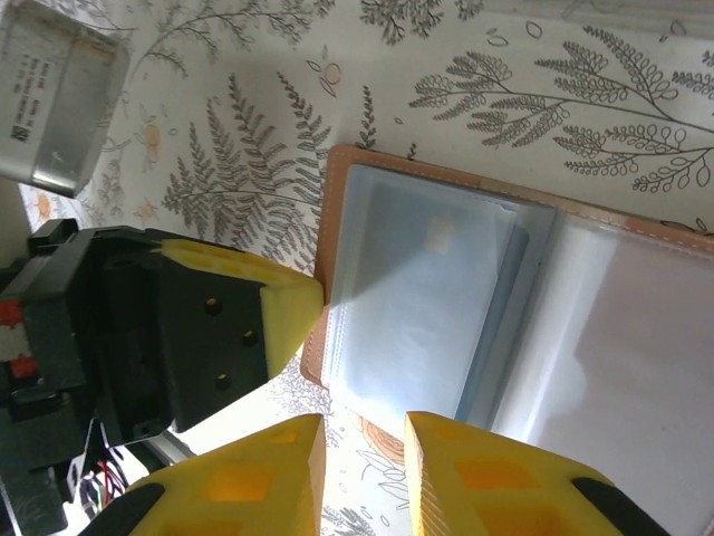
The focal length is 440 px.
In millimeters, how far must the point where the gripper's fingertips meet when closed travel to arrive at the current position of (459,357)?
58

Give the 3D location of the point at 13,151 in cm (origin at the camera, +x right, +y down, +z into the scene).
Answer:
(-8.9, -3.0, 11.0)

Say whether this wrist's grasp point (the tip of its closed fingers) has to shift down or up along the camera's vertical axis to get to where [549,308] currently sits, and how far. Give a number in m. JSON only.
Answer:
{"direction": "up", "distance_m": 0.024}

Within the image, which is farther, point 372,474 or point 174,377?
point 372,474

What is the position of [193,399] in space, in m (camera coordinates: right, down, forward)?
(-0.055, 0.043, 0.143)

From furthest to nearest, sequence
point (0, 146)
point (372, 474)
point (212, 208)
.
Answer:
point (212, 208), point (372, 474), point (0, 146)

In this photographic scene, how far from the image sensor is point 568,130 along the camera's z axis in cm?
12.3

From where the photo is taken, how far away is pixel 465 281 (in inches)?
5.31

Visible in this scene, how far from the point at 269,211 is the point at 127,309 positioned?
8.2 cm

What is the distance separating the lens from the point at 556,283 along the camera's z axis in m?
0.124

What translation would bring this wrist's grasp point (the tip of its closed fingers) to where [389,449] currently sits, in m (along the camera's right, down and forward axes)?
(0.012, 0.043, 0.095)

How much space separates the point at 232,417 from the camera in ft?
0.826

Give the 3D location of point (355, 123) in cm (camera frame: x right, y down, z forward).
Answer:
(-0.2, -5.4, 16.2)

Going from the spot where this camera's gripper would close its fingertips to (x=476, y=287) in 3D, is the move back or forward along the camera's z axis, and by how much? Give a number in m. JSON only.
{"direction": "forward", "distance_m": 0.040}

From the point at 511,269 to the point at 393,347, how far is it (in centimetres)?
5.1

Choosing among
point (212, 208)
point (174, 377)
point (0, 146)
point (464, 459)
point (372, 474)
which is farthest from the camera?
point (212, 208)

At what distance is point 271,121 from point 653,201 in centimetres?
14.3

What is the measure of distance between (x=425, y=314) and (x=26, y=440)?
11.3cm

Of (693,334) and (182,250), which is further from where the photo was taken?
(182,250)

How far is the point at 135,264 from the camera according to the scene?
0.431 ft

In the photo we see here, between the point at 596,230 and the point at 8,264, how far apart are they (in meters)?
0.177

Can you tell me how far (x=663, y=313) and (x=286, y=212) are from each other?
141mm

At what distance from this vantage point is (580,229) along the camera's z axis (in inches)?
4.73

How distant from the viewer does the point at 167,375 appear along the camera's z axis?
0.454 ft

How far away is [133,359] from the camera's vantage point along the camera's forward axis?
13.6cm

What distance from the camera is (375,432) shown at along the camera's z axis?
0.625ft
